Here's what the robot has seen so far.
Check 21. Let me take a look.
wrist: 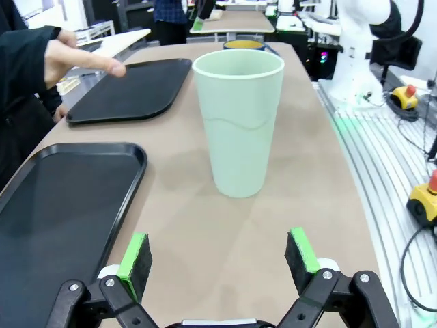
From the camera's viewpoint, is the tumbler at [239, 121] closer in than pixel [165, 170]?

yes

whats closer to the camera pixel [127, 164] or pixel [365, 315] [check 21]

pixel [365, 315]

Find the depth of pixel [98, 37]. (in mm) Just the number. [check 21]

3407

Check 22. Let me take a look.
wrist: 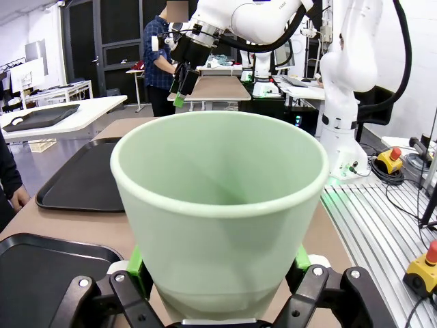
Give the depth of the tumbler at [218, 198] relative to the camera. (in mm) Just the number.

143

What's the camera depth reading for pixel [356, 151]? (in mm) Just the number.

738

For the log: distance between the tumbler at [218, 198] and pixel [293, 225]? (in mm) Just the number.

76

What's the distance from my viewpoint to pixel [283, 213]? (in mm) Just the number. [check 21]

279

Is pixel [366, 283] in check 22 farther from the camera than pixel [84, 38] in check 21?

no

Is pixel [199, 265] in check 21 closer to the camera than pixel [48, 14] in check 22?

yes

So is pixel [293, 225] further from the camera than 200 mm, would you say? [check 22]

no

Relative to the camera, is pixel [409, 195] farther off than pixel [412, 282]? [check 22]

yes

